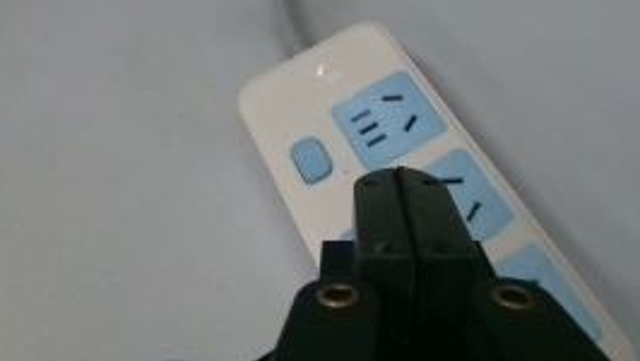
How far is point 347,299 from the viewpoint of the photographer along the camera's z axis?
6.9cm

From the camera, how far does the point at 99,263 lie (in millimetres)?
233

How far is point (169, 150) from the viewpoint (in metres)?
0.250

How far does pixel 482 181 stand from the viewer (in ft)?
0.578

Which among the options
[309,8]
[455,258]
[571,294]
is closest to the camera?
[455,258]

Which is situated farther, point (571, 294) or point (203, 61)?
point (203, 61)

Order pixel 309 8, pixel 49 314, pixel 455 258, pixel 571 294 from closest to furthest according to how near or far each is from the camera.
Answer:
pixel 455 258 → pixel 571 294 → pixel 49 314 → pixel 309 8

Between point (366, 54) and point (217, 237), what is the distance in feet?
0.323

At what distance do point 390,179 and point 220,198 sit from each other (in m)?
0.143

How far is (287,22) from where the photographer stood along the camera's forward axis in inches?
10.43

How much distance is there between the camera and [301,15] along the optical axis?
10.57 inches

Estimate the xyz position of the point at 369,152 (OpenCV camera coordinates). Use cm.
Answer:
(1.8, -1.0, 19.2)

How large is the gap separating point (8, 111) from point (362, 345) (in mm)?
294

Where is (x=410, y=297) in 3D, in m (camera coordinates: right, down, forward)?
(0.013, 0.017, 0.075)

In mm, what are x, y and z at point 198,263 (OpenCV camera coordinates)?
(-50, 35, 221)

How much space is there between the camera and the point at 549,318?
64 mm

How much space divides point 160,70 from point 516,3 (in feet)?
0.592

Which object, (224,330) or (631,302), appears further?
(224,330)

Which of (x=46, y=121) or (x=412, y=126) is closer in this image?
(x=412, y=126)

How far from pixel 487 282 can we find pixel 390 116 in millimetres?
130

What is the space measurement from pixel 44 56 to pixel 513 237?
10.76 inches

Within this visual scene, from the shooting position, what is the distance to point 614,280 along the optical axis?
0.585ft

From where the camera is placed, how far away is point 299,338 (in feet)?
0.204
